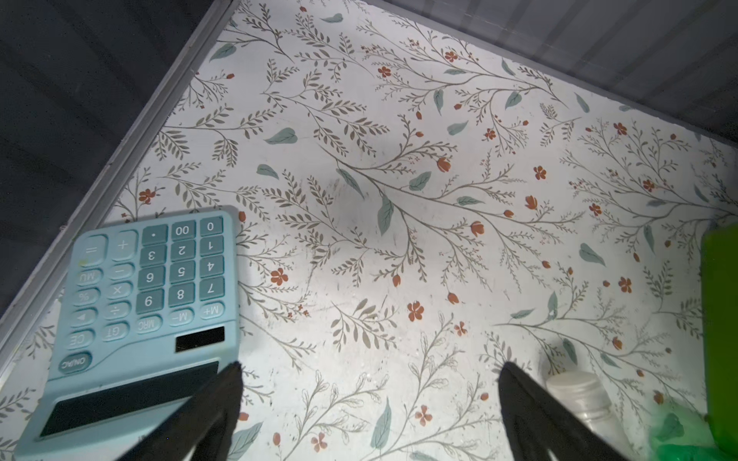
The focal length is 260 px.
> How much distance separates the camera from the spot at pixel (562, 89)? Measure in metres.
Roughly 0.340 metres.
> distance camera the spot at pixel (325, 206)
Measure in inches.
It's about 10.0 inches away.
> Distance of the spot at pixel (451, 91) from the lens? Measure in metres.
The camera is 0.314 metres from the spot at pixel (451, 91).
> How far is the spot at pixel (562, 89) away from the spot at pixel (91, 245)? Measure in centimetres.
Looks like 52.5 centimetres.
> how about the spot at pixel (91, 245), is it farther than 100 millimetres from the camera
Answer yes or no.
yes
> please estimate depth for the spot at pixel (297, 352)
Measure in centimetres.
About 21.8 centimetres from the camera.
